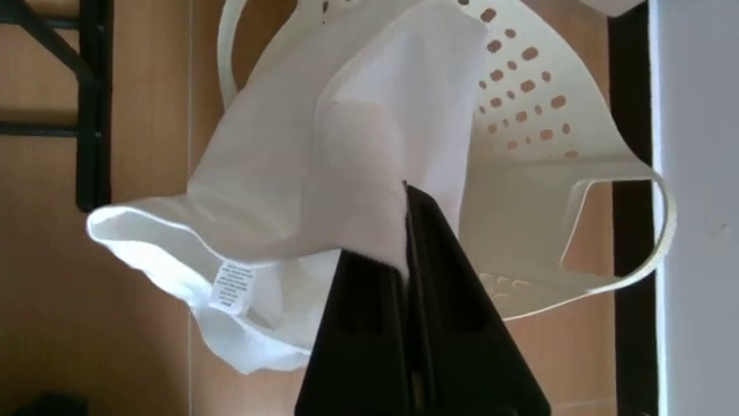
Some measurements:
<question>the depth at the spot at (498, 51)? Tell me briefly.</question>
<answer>The camera is 52.3 cm from the spot at (498, 51).</answer>
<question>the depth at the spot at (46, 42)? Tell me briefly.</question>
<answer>The camera is 49.7 cm from the spot at (46, 42).</answer>
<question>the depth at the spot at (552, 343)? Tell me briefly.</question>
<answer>The camera is 80.6 cm from the spot at (552, 343).</answer>
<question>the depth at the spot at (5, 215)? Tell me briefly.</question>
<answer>The camera is 58.5 cm from the spot at (5, 215).</answer>
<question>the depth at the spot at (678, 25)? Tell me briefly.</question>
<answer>The camera is 75.9 cm from the spot at (678, 25).</answer>
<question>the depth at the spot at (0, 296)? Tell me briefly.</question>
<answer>The camera is 57.5 cm from the spot at (0, 296).</answer>
